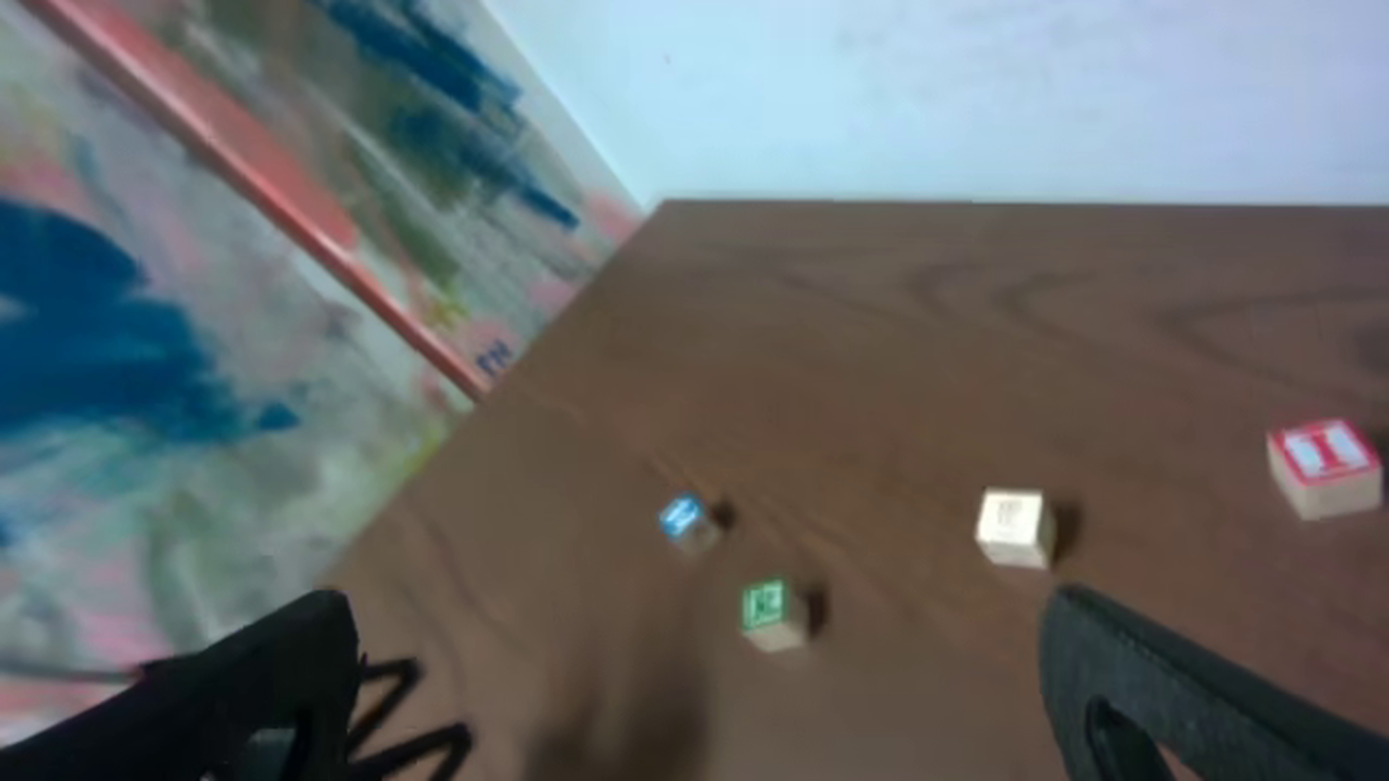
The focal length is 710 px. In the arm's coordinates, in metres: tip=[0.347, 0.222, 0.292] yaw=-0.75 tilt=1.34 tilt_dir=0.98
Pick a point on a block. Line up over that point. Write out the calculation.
Block: pixel (1324, 463)
Spot straight below the gripper: below the picture
Gap right in the picture ≈ 0.153 m
Gap up in the picture ≈ 0.164 m
Picture right, in the arm's axes = (cos(yaw), sin(yaw)) = (cos(-0.75), sin(-0.75)) = (0.732, -0.682)
Picture up, in the arm's axes = (-sin(yaw), cos(yaw)) = (0.682, 0.732)
Move = gap right × picture right + gap up × picture up = 0.153 × (0.732, -0.682) + 0.164 × (0.682, 0.732) = (0.224, 0.016) m
New position = tip + move = (0.347, 0.222) + (0.224, 0.016) = (0.571, 0.238) m
Distance to move = √(0.224² + 0.016²) = 0.225 m
Already lined up (within 0.02 m)? 0.225 ≥ 0.02, so no
